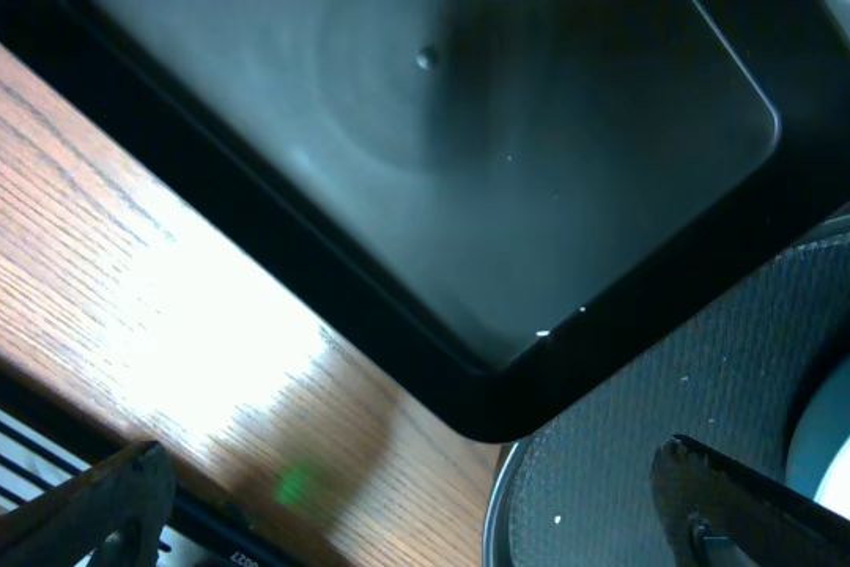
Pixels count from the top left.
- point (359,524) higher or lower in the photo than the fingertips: lower
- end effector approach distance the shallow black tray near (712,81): 14.0 centimeters
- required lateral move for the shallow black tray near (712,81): right
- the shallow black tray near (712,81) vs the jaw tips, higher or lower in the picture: higher
